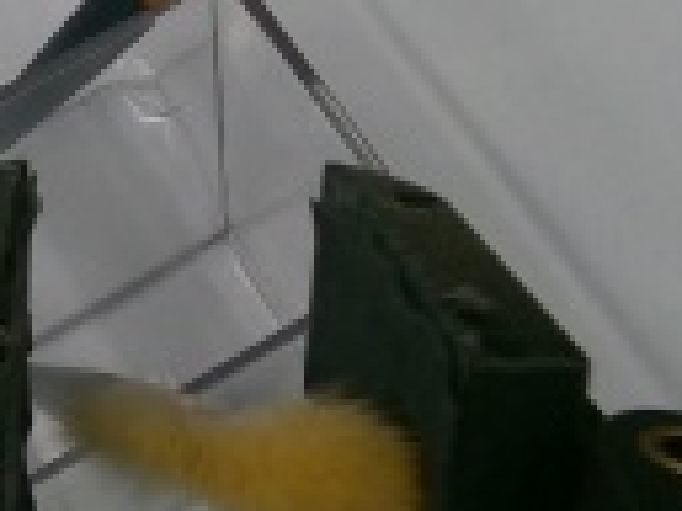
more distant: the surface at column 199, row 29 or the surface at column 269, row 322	The surface at column 269, row 322.
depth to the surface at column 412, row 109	25.3 cm.
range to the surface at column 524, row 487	8.1 cm.
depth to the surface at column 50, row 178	23.6 cm.
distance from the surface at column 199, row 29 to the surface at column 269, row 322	8.6 cm.
